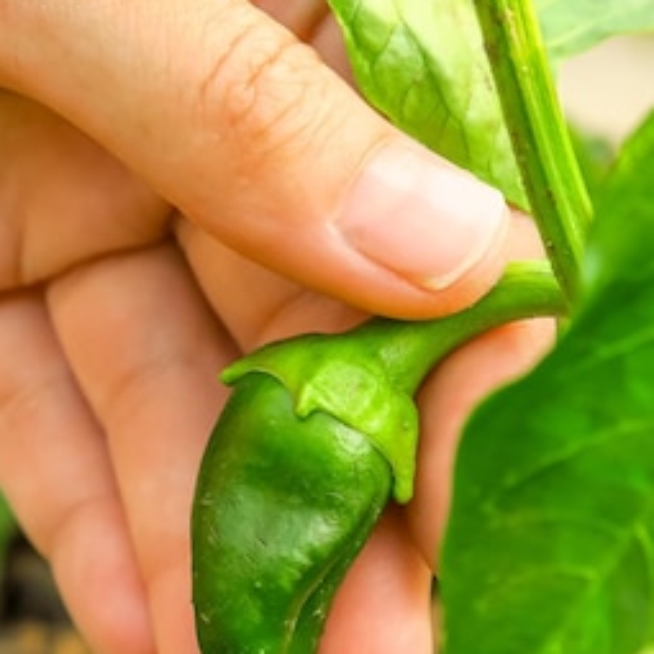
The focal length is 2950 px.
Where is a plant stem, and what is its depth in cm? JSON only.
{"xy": [532, 106], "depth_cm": 31.7}
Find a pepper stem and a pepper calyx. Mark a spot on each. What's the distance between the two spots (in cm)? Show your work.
Pepper stem: at (462, 327), depth ≈ 36.5 cm
Pepper calyx: at (344, 393), depth ≈ 34.9 cm
Difference across the image ≈ 1.8 cm
Depth difference = 36.5 - 34.9 = 1.6 cm
Total distance = √(difference across the image² + depth difference²) = √(1.8² + 1.6²) = 2.4 cm
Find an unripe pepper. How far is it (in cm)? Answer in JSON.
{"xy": [314, 483], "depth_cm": 34.6}
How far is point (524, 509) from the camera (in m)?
0.289
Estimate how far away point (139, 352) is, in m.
0.456
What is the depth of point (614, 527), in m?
0.290
